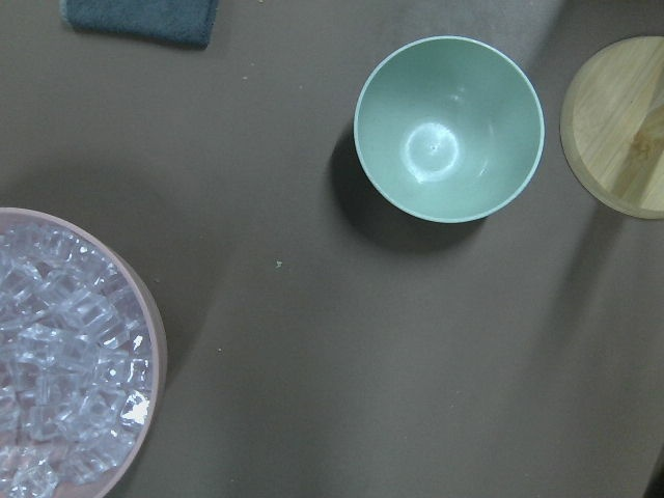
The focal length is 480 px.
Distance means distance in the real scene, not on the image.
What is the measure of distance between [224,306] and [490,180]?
0.751 feet

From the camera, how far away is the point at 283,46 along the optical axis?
39.9 cm

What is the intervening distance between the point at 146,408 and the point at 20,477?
105mm

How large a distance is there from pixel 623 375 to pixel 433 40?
29.8cm

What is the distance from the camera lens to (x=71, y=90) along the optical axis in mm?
396

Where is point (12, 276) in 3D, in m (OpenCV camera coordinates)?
(-0.214, 0.019, 0.320)

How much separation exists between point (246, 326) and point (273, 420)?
0.08m

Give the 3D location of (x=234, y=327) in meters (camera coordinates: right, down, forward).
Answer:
(-0.078, 0.064, 0.383)

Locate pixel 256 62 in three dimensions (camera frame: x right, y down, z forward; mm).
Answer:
(-63, -153, 398)

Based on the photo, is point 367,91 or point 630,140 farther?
point 630,140

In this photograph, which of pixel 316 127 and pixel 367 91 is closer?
pixel 367 91

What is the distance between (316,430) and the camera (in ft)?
1.24

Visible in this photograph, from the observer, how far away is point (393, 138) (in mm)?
378

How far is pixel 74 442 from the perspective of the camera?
1.049ft

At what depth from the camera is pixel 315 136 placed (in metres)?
0.39

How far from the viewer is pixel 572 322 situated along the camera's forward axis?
38.3 cm

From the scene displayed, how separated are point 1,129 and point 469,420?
44.7 centimetres

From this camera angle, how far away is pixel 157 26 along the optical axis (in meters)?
0.39

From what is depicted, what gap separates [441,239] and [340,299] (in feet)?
0.31

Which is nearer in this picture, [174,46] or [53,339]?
[53,339]

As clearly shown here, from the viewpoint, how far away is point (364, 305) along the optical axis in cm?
38.4
